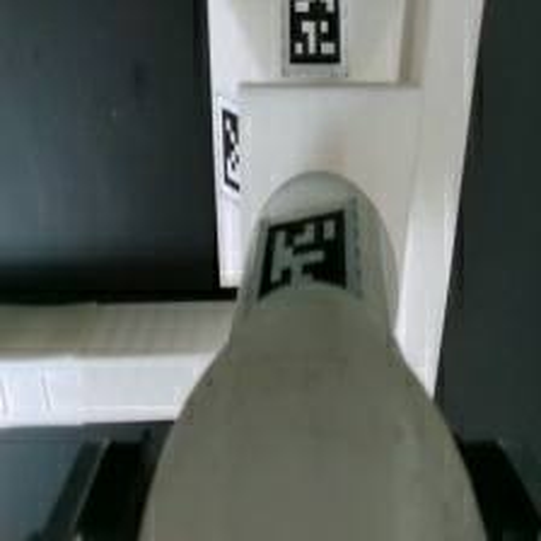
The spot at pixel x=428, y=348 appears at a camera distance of 18.1 centimeters.
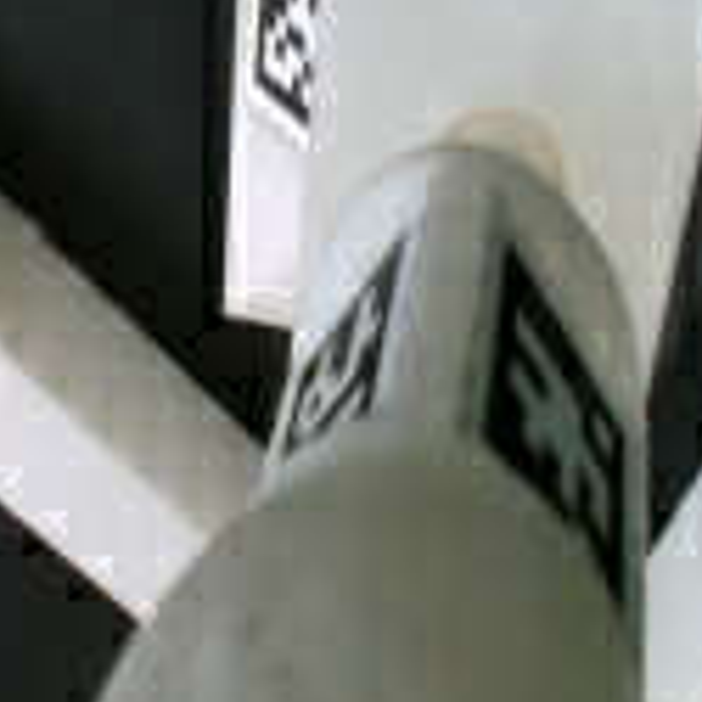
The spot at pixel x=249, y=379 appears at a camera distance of 21.6 centimeters.
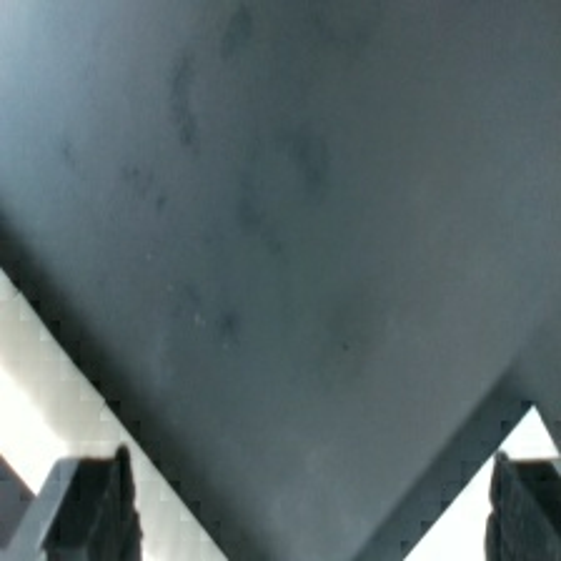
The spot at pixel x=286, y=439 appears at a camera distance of 20.5 centimeters.
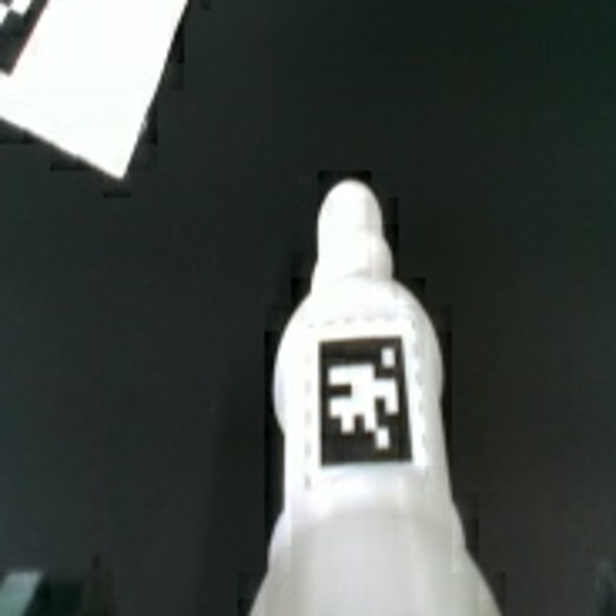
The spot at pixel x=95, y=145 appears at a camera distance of 19.1 centimeters.
